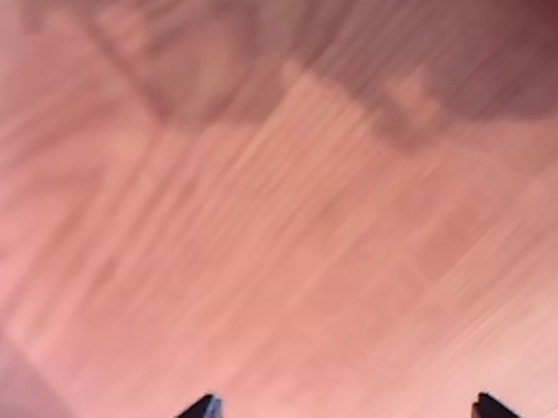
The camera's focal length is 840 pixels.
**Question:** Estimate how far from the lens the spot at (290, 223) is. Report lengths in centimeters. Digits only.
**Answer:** 26.2

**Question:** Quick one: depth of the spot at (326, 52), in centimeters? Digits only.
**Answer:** 25.7

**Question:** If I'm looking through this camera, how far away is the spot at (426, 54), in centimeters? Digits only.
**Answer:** 25.5

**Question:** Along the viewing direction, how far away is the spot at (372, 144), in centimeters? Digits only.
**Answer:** 25.9

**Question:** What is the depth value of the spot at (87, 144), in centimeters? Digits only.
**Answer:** 26.3

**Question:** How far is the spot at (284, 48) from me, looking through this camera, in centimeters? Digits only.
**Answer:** 25.7

